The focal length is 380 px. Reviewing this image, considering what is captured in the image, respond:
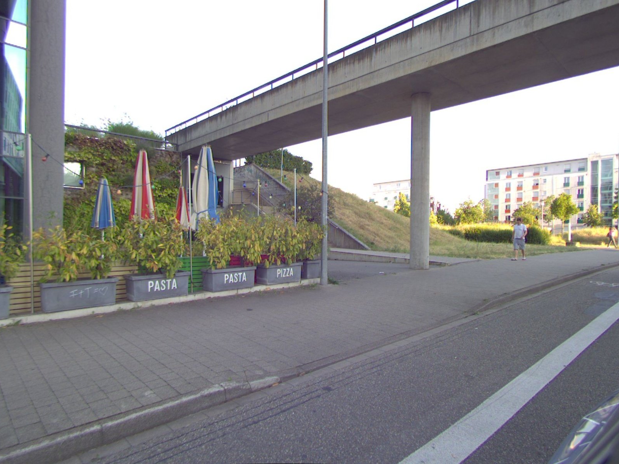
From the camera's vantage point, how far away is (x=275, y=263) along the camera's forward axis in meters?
8.63

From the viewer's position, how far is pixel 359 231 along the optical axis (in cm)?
2214

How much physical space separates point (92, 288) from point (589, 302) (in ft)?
29.8

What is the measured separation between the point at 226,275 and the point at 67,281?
2713mm

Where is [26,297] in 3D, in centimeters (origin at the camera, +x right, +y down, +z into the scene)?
(-423, 94, 551)

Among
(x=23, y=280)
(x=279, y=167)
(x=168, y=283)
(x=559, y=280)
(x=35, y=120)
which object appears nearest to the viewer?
(x=23, y=280)

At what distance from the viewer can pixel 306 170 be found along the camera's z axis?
31731mm

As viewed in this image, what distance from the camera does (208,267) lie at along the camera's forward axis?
7.39 m

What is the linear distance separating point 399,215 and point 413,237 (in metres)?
19.2

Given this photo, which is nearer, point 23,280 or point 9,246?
point 9,246

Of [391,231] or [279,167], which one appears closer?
[391,231]

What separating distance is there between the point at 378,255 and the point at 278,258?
7.97 m

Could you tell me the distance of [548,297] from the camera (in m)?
8.31

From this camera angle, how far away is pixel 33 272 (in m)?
5.57

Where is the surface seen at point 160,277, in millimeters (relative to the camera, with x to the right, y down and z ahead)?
(-2549, 746, 6457)

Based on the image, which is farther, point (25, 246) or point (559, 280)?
point (559, 280)

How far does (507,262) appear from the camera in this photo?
565 inches

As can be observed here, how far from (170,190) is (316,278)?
1416 centimetres

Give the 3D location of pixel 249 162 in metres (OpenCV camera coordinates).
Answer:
(-4.44, -4.94, 28.15)

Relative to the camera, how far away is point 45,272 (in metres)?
5.52

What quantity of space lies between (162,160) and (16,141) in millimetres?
15856

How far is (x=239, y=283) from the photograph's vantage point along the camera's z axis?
755cm

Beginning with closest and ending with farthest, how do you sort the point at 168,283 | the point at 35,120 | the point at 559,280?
the point at 168,283, the point at 35,120, the point at 559,280
